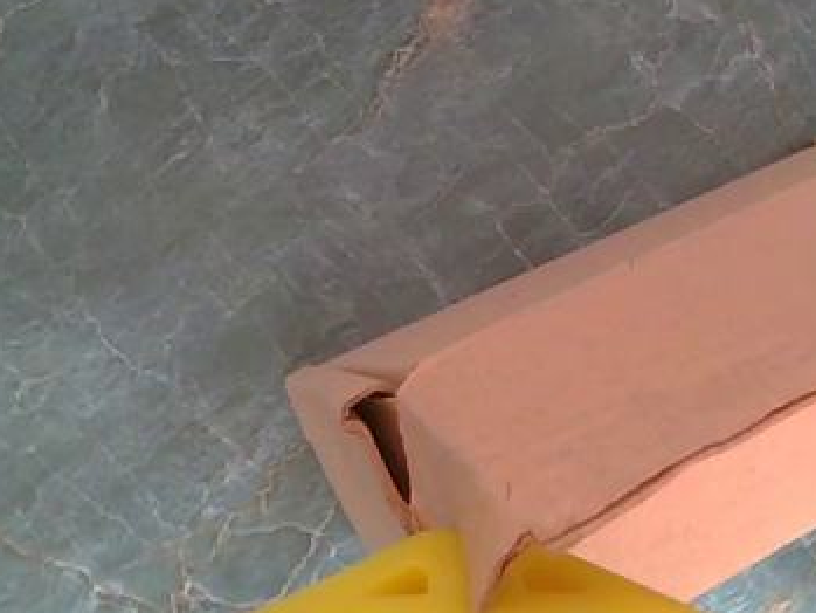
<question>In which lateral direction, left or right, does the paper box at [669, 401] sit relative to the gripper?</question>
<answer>The paper box at [669, 401]? right.</answer>
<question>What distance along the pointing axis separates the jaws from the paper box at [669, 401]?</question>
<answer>7 millimeters more.</answer>
